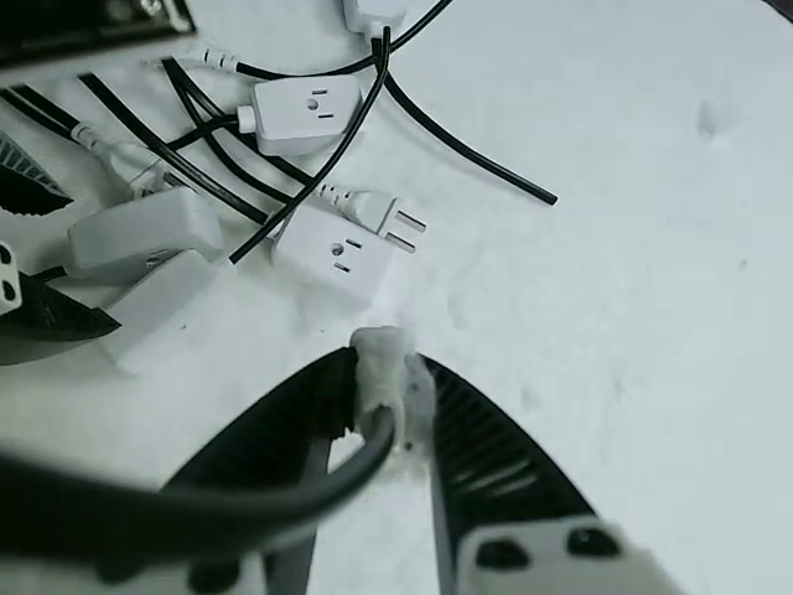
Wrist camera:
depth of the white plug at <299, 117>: 9.5 in
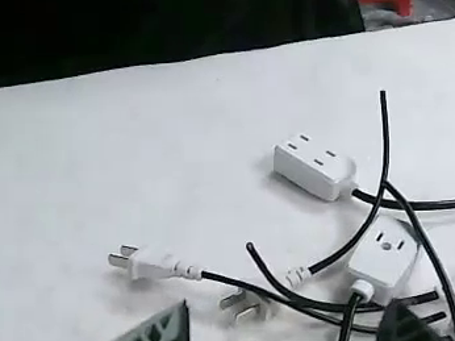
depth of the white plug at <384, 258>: 12.0 in
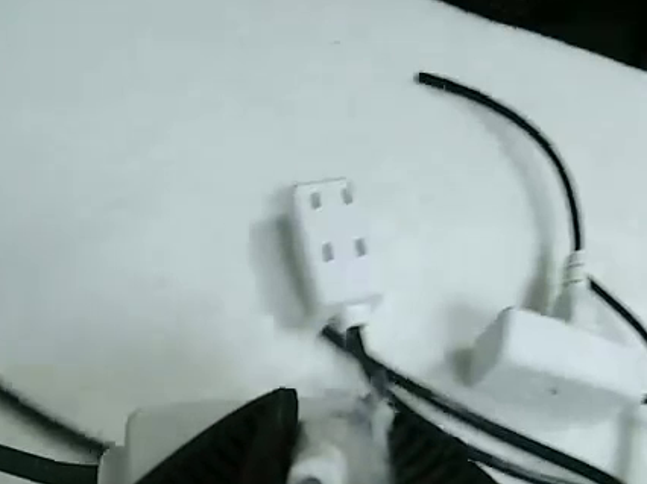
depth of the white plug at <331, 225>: 9.4 in
